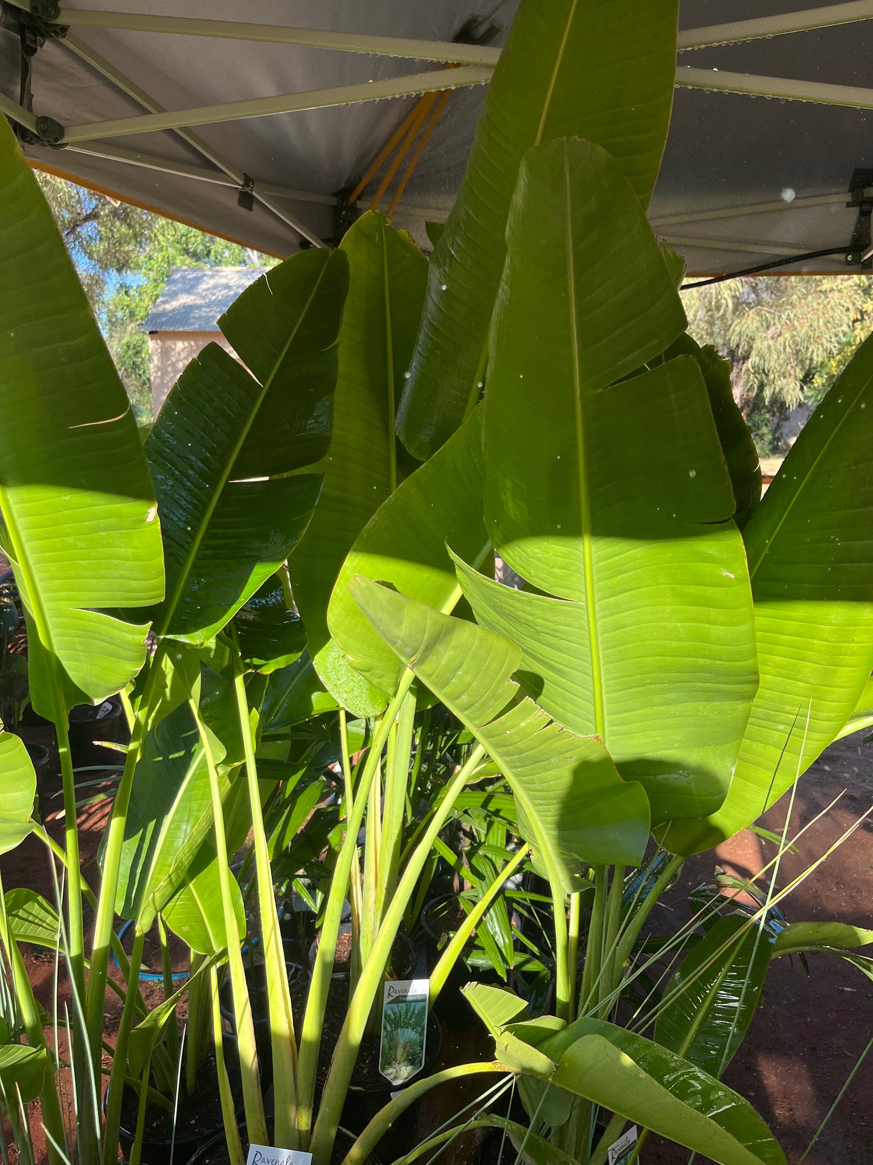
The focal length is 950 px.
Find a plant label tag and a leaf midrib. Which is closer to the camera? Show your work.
Plant label tag: pixel (403, 1028), depth ≈ 116.7 cm
Leaf midrib: pixel (582, 490), depth ≈ 80.9 cm
Compare the depths: 80.9 < 116.7
Closer: leaf midrib
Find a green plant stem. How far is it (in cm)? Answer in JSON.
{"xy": [270, 947], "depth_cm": 104.2}
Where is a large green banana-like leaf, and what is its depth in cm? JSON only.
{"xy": [612, 490], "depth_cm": 80.8}
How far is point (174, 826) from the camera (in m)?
1.192
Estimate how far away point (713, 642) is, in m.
0.820
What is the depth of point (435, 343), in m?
1.029
